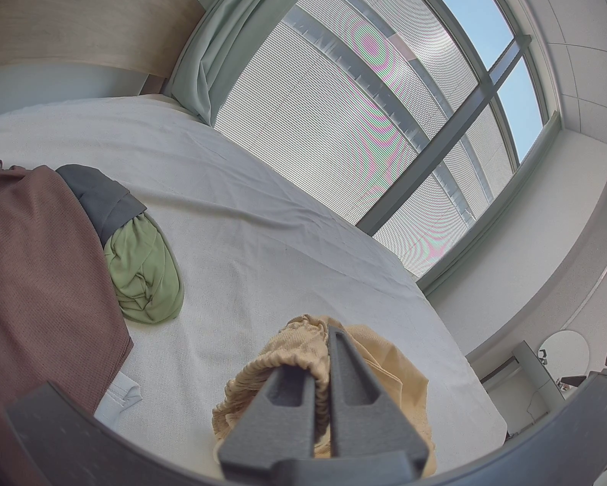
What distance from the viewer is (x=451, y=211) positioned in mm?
1468

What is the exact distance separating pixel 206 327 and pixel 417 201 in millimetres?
1574

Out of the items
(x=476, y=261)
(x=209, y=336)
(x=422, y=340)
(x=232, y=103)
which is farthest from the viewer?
(x=476, y=261)

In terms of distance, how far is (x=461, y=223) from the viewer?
1571mm

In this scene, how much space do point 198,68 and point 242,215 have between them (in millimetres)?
795

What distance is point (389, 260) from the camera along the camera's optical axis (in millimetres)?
1257

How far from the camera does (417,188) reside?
130.3 cm

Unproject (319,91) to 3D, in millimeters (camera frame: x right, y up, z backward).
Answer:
(78, 844, -924)

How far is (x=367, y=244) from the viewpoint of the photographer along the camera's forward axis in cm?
118.7

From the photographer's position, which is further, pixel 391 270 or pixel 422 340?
pixel 391 270

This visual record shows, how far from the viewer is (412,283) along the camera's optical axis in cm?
123.3

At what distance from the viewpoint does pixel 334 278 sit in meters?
0.568

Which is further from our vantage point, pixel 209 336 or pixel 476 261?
pixel 476 261

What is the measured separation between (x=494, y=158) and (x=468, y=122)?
60.0 cm

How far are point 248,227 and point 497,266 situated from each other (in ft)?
6.994

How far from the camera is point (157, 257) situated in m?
0.222

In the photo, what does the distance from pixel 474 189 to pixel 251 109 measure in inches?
75.32

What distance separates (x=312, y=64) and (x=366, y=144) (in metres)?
0.600

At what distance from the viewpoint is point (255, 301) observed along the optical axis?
12.95 inches

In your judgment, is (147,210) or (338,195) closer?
(147,210)

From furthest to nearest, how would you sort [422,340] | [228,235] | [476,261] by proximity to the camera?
1. [476,261]
2. [422,340]
3. [228,235]

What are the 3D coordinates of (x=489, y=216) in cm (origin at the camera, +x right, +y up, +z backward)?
(178.5, 21.6, -141.7)

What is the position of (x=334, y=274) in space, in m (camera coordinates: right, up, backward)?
(0.091, -0.095, -0.588)
